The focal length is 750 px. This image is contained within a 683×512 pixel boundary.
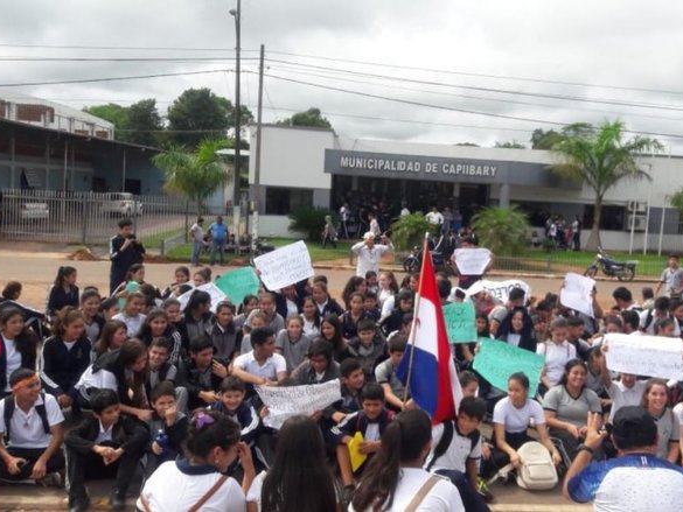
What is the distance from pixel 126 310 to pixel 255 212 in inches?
666

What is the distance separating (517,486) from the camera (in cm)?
631

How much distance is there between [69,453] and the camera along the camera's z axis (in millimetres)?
5573

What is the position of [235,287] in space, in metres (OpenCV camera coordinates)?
(-1.39, 0.41, 9.85)

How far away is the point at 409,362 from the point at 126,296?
4.38m

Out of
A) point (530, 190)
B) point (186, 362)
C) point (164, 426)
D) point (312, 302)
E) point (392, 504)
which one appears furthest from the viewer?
point (530, 190)

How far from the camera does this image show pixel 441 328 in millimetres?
4912

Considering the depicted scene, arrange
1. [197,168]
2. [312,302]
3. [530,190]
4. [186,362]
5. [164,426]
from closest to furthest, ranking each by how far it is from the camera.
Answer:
[164,426] → [186,362] → [312,302] → [197,168] → [530,190]

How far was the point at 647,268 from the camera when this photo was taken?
85.5 feet

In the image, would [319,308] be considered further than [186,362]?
Yes

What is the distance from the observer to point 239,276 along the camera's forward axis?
9.84 metres

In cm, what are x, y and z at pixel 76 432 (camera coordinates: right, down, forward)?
(-198, 132, 562)

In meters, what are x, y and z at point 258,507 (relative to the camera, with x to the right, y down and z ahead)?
(-0.42, 1.28, 3.82)

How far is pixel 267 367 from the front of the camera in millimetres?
6827

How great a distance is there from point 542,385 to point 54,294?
19.0ft

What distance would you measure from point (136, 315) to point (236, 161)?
61.8ft

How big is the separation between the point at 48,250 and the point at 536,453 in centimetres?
2123

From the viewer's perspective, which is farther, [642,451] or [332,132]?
[332,132]

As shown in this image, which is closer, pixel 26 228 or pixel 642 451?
pixel 642 451

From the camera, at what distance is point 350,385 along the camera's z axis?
20.2 feet

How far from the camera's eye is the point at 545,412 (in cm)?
679

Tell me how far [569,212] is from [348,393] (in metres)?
29.6

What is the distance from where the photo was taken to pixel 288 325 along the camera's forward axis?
7.54 meters
